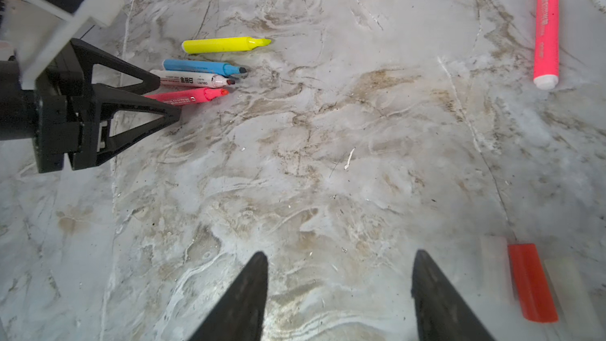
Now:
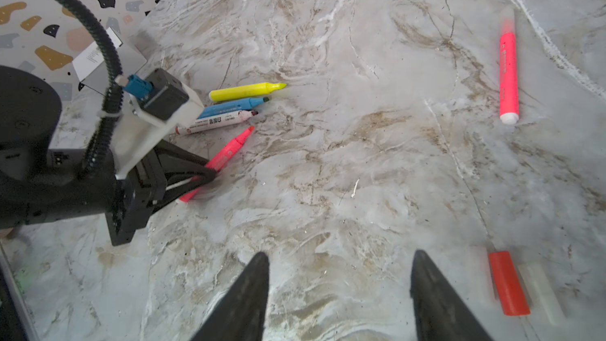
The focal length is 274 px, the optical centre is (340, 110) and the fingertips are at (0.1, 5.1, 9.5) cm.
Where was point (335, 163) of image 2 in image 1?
[326, 129]
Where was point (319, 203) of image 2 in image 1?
[306, 174]
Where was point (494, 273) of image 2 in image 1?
[514, 268]
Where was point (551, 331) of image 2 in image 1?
[581, 340]
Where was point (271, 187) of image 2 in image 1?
[251, 154]
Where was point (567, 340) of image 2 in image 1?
out of view
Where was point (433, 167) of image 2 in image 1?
[444, 137]
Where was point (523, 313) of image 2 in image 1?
[549, 319]
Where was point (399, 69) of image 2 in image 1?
[408, 19]
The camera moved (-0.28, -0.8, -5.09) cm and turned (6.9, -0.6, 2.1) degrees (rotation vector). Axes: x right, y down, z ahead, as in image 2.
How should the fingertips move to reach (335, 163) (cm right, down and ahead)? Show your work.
Same point in image 1: (326, 129)
Lens distortion: small
With the camera's turn undone = (326, 129) rotated by (-6.9, 0.6, -2.1) degrees = (330, 163)
Shift in x = 330 − 335 = -5 px, too small to triangulate
Estimated depth ≈ 30.2 cm
Right of the camera ≈ -0.6 cm
Down from the camera ≈ 5.5 cm
Offset = (right, down, depth) − fingertips = (-0.6, 5.5, 30.2) − (0.1, 5.1, 9.5) = (-0.7, 0.4, 20.7) cm
Between the fingers? no
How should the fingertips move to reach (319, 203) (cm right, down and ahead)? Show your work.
Same point in image 1: (306, 174)
Lens distortion: small
With the camera's turn undone = (306, 174) rotated by (-6.9, 0.6, -2.1) degrees = (311, 211)
Shift in x = 311 − 319 = -8 px, too small to triangulate
Estimated depth ≈ 28.7 cm
Right of the camera ≈ -2.2 cm
Down from the camera ≈ 9.1 cm
Offset = (right, down, depth) − fingertips = (-2.2, 9.1, 28.7) − (0.1, 5.1, 9.5) = (-2.3, 4.0, 19.2) cm
Between the fingers? no
